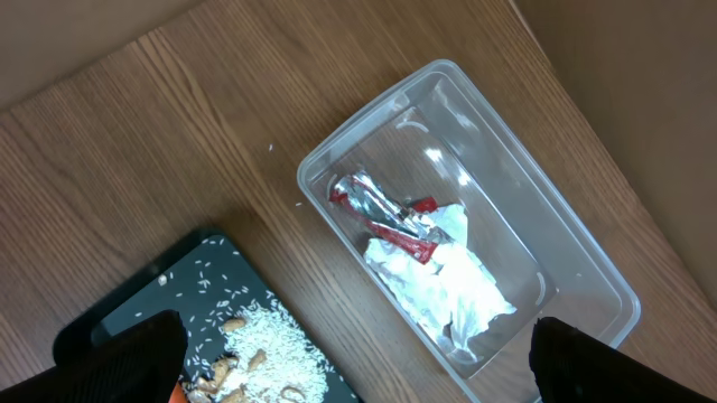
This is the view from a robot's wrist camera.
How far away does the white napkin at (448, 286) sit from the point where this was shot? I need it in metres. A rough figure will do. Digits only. 0.40
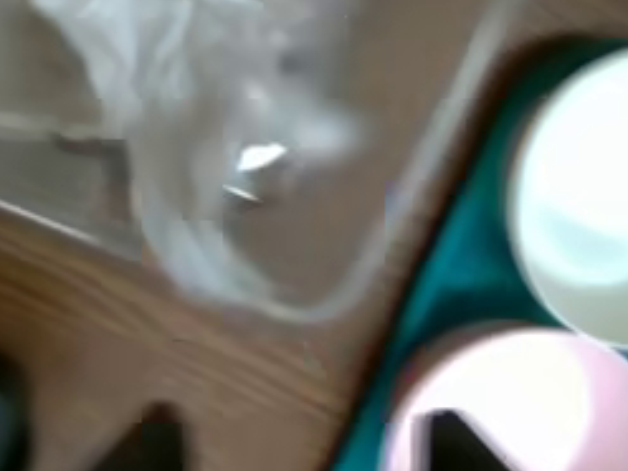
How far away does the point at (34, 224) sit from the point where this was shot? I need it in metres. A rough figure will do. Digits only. 0.33
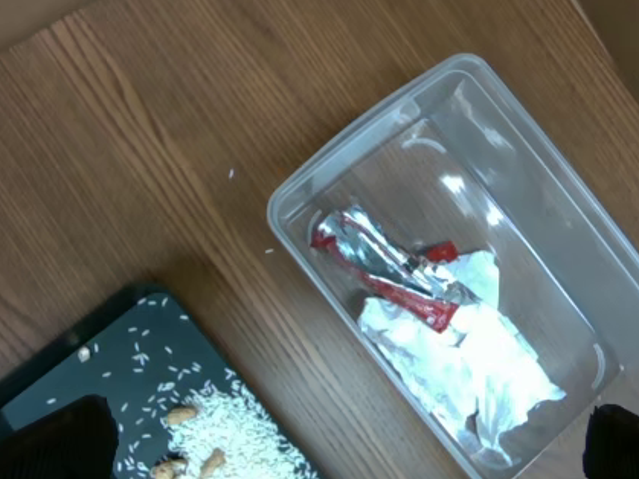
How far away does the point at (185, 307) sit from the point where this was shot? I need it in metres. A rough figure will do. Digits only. 0.40
